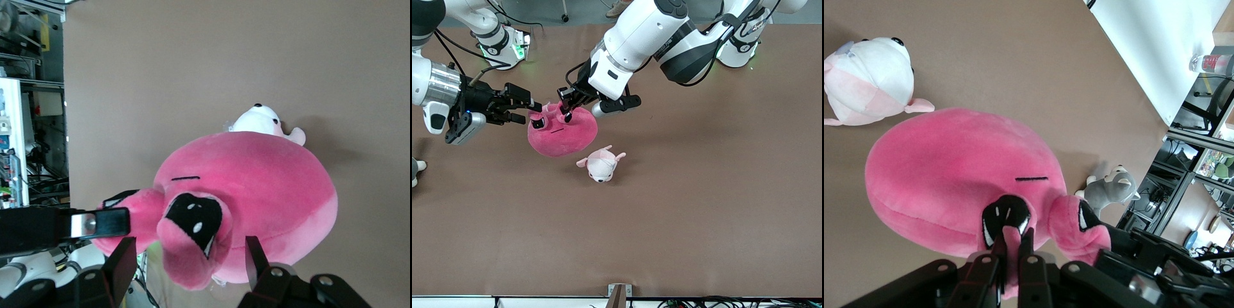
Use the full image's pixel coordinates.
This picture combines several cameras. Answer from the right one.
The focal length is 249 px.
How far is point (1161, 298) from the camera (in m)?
0.206
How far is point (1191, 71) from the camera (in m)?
1.084
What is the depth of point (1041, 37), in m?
0.604
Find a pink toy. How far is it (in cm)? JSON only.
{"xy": [952, 173], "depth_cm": 19.0}
